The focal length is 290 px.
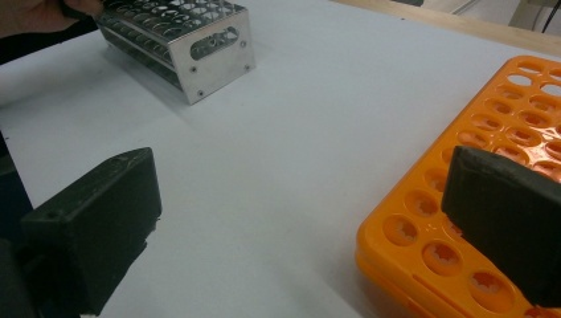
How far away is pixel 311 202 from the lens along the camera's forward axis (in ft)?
0.74

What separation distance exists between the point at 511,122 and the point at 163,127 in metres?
0.30

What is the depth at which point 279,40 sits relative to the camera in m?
0.41

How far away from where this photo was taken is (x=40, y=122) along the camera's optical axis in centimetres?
33.1

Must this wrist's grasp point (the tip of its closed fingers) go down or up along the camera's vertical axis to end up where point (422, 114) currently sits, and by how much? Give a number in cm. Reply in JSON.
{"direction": "up", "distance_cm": 5.0}

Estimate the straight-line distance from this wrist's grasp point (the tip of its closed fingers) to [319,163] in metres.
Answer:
0.14

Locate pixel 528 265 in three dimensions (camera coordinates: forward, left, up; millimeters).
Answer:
(63, -55, -24)

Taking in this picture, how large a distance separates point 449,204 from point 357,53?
32.7cm

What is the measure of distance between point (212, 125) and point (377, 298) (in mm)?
217

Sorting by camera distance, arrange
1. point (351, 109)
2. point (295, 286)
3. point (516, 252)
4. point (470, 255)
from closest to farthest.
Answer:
point (516, 252), point (470, 255), point (295, 286), point (351, 109)

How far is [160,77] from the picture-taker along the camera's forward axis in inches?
14.64

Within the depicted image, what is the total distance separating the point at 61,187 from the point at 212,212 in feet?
0.50

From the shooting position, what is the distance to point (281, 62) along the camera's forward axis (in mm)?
372

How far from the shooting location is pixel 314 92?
0.32 m

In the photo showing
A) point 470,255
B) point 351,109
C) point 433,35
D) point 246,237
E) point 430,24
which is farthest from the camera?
point 430,24

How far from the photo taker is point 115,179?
0.223 feet

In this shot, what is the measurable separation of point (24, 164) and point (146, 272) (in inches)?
7.78

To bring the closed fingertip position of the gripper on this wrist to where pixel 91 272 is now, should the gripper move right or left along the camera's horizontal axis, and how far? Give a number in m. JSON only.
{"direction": "left", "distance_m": 0.048}

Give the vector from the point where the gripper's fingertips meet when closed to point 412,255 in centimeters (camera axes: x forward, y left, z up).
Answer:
(3.1, -5.7, -4.2)

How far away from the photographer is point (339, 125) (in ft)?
0.93

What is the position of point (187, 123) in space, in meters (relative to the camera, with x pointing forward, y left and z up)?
(0.305, 0.099, 0.037)

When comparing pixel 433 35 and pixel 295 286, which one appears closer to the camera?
pixel 295 286

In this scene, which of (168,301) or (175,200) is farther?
(175,200)

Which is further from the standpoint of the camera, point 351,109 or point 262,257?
point 351,109

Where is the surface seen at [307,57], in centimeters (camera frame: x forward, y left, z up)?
(37.4, -3.6, 13.1)

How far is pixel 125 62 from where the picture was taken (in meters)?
0.41

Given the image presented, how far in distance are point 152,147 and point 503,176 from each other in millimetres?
283
